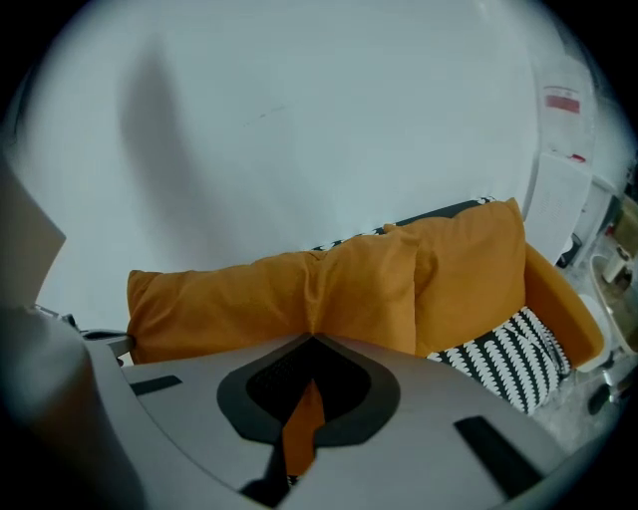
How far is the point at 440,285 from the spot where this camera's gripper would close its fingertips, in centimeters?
29.3

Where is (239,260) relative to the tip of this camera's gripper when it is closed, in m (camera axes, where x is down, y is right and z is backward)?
(-0.044, -0.245, -0.343)

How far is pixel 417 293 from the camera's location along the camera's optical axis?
273 millimetres

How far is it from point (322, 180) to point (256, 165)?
6.07 inches

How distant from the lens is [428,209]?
376mm

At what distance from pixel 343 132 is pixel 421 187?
0.248m

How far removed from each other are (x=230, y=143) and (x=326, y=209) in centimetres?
27.3

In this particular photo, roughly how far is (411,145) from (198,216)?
0.580 metres

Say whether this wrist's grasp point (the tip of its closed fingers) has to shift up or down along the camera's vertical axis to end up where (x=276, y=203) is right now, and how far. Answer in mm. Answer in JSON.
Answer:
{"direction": "up", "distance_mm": 186}

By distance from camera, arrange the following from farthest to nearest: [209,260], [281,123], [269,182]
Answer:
[209,260] > [269,182] > [281,123]

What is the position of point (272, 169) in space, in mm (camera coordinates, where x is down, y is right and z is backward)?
(-198, -103, -302)

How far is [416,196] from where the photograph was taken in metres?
0.352

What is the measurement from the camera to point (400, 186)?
33.6 cm

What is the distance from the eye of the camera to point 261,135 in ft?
0.834

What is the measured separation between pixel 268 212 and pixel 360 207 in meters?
0.236

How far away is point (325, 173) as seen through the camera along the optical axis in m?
0.315

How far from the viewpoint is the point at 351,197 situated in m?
0.353

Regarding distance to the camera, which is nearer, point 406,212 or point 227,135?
point 227,135

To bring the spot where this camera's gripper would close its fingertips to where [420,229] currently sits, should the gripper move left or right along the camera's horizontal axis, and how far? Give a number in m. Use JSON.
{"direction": "right", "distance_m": 0.216}

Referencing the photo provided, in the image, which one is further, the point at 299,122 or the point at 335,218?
the point at 335,218

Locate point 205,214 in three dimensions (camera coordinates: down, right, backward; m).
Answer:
(-0.118, -0.310, -0.348)

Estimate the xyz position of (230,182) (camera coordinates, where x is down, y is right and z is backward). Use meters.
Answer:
(-0.180, -0.210, -0.308)

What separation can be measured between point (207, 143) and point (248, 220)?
214 millimetres

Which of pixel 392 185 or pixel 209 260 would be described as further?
pixel 209 260

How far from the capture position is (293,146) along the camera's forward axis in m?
0.275

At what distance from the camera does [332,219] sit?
387 mm

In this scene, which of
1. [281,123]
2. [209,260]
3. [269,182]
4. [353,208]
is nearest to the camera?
[281,123]
